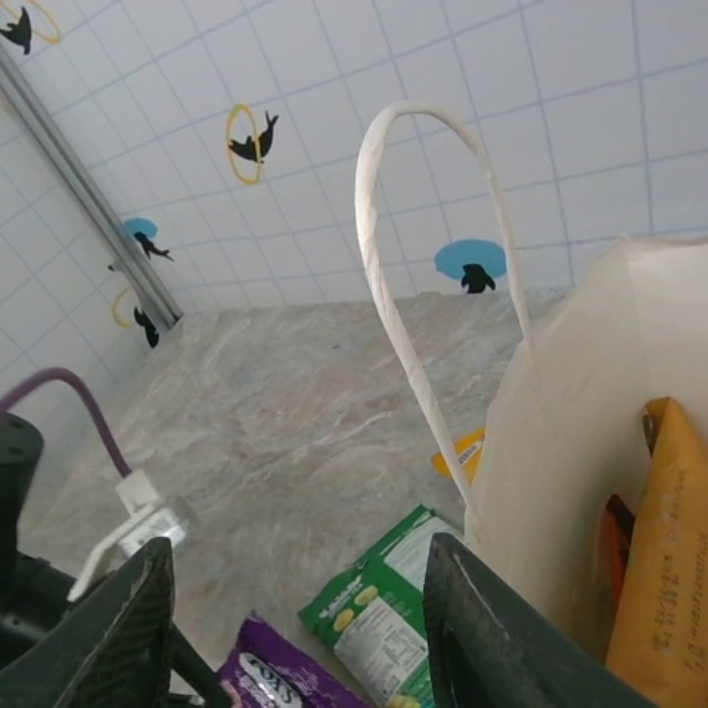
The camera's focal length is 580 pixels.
Query: Passing an item from the spot of the yellow-orange packet at (682,648) to the spot of the green packet at (366,615), which image direction does it move: left or right?
Result: left
Query: If both were identical tools, which would look smaller to this wrist camera, the yellow-orange packet at (682,648) or the green packet at (366,615)?
Result: the green packet
Query: If both were identical tools, which would look larger to this wrist camera, the green packet at (366,615) or the yellow-orange packet at (682,648)?
Result: the yellow-orange packet
Query: If a caption for this image read 'the green packet at (366,615) is on the right, the yellow-orange packet at (682,648) is on the left', would the caption contain an error?
Result: yes
